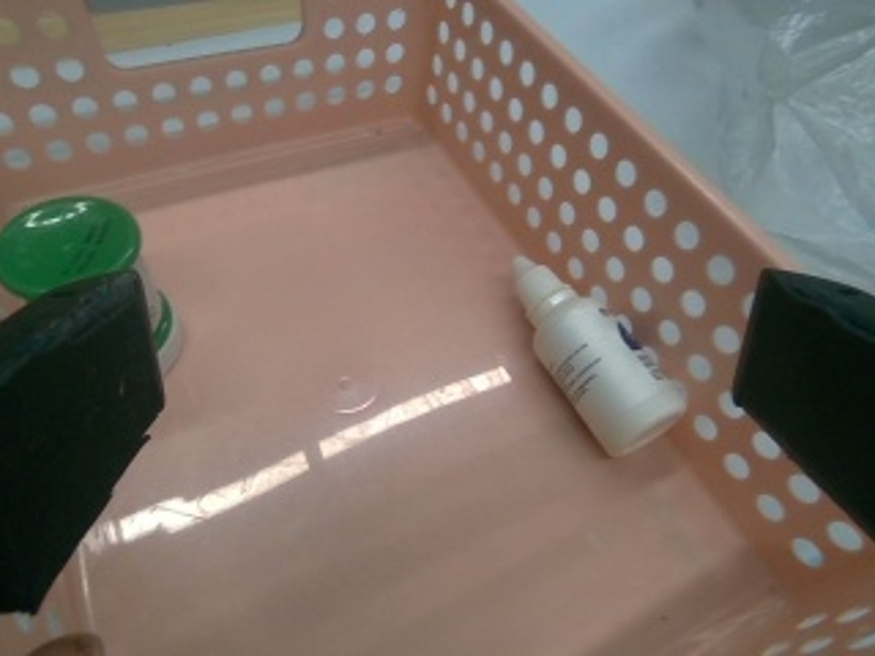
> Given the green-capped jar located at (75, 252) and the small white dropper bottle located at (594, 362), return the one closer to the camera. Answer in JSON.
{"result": "green-capped jar"}
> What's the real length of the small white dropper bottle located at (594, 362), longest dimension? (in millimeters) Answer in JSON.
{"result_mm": 80}
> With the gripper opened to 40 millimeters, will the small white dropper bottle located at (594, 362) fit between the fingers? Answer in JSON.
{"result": true}
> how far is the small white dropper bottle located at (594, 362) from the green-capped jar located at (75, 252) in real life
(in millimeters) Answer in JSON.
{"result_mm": 164}
